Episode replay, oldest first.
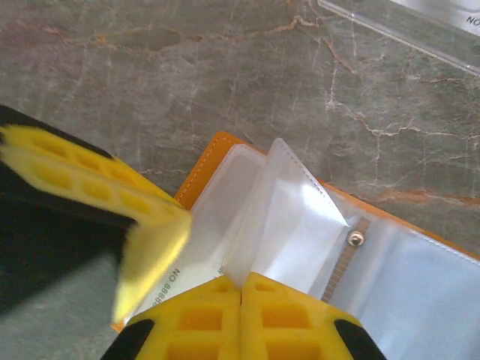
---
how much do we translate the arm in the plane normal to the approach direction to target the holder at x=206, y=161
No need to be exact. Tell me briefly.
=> Translate 0.02 m left and 0.01 m up.
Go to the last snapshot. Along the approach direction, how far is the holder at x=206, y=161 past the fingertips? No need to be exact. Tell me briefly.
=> 0.07 m more.
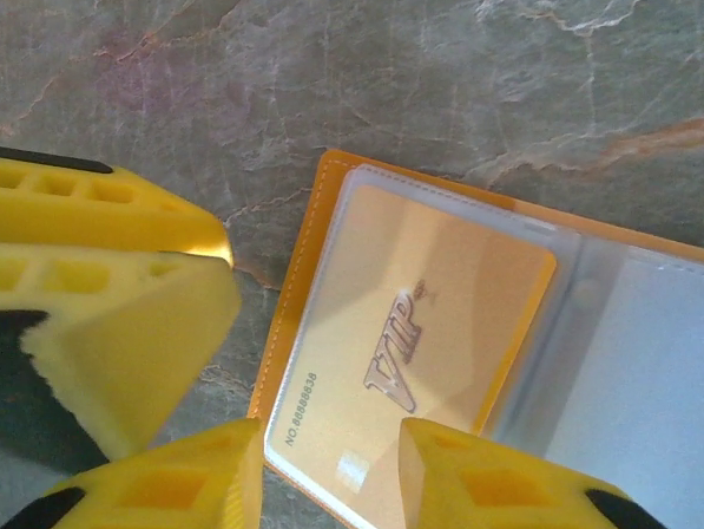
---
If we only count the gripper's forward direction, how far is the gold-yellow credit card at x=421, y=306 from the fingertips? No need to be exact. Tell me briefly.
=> The gold-yellow credit card at x=421, y=306: 0.03 m.
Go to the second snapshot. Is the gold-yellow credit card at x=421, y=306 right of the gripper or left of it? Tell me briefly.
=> The gold-yellow credit card at x=421, y=306? right.
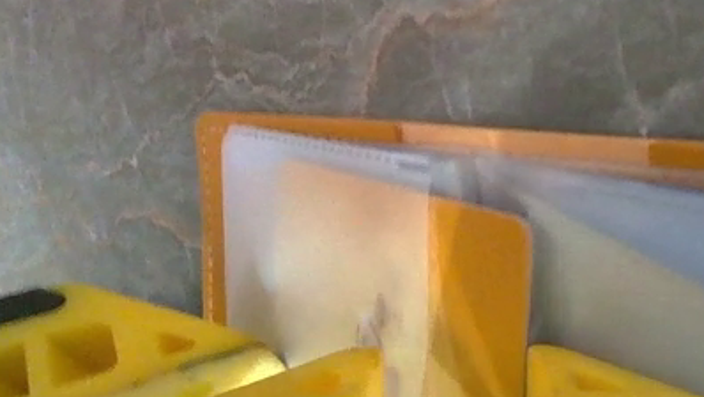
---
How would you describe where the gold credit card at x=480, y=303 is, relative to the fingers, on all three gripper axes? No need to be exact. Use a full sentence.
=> Move the gripper 0.00 m right, 0.01 m up and 0.01 m forward.
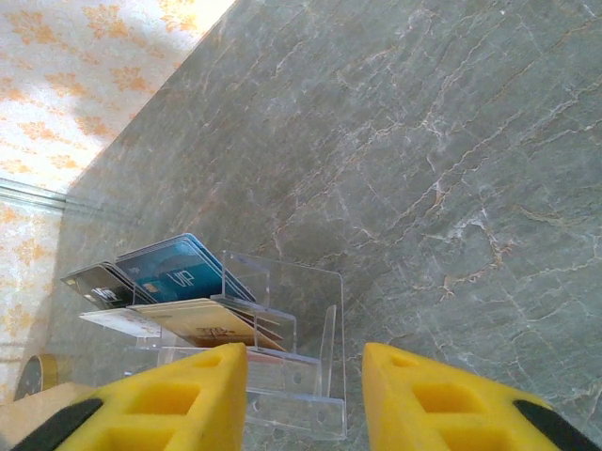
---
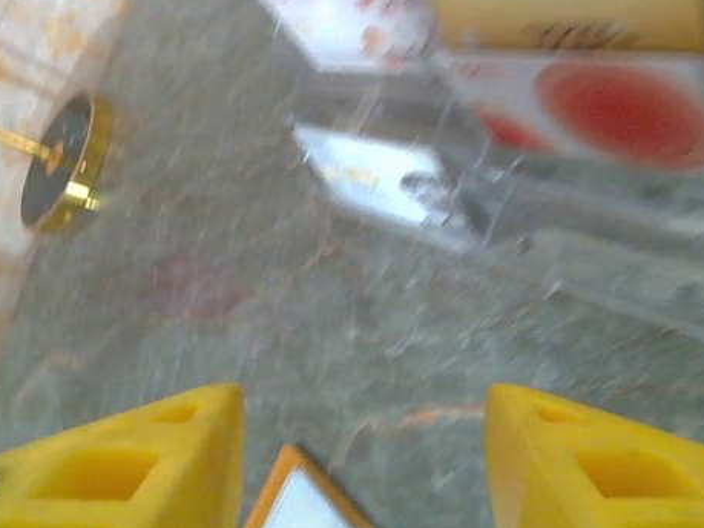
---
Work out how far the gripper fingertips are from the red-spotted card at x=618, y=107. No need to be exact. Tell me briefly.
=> The fingertips are 0.12 m from the red-spotted card at x=618, y=107.
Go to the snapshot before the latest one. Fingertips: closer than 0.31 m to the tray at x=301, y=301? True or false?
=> True
